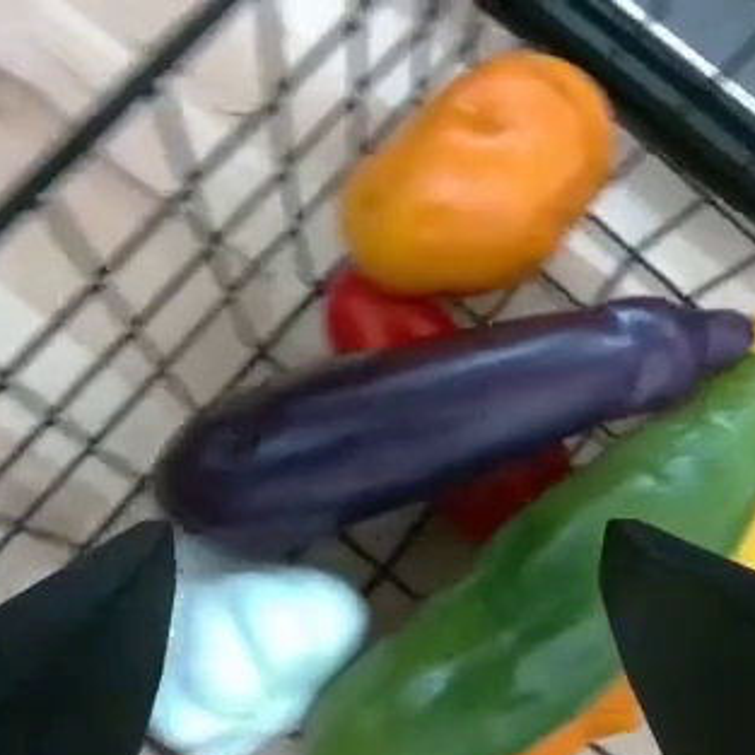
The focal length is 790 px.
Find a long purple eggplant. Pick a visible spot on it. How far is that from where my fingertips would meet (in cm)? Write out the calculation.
Where the fingertips would meet: pixel (408, 561), depth ≈ 10.9 cm
Long purple eggplant: pixel (459, 416), depth ≈ 19.7 cm
Ahead = object depth - fingertip depth = 19.7 - 10.9 = 8.8 cm
Right of the fingertips ≈ 2.1 cm
Down from the fingertips ≈ -2.1 cm
Distance = √(ahead² + right² + down²) = √(8.8² + 2.1² + (-2.1)²) = 9.3 cm
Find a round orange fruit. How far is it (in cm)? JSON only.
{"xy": [483, 177], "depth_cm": 20.6}
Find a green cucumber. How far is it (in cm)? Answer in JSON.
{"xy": [580, 601], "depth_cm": 18.7}
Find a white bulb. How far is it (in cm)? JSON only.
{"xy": [254, 650], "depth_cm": 19.3}
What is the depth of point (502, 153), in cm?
20.7
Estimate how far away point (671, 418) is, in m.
0.199
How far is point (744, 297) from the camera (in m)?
0.280
